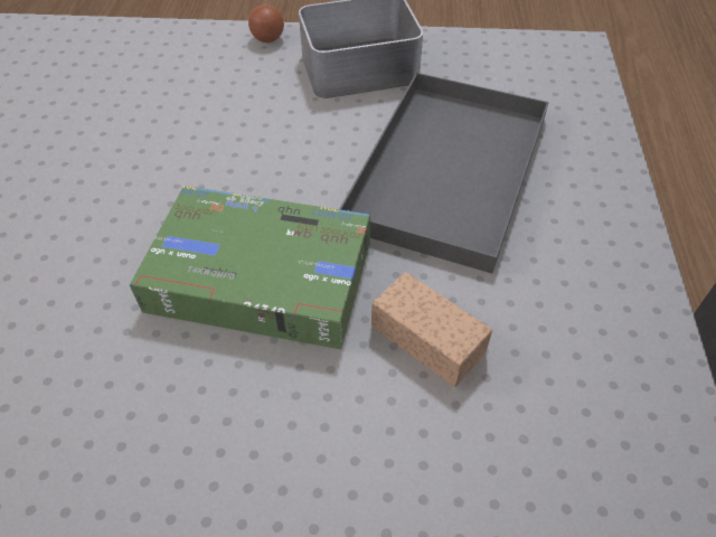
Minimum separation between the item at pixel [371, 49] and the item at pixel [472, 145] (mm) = 8
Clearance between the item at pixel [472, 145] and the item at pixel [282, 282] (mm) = 6
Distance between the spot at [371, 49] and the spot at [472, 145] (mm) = 139
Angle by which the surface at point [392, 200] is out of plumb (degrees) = 90
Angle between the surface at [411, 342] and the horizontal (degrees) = 90
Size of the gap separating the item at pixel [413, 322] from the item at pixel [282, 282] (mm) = 18
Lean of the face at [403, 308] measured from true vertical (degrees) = 90
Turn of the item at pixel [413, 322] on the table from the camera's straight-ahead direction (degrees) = 48
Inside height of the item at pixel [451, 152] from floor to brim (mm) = 19
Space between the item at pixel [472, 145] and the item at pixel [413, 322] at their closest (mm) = 47
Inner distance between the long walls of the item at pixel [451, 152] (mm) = 133
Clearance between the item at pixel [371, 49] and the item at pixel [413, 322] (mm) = 263
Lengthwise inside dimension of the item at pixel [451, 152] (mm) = 208
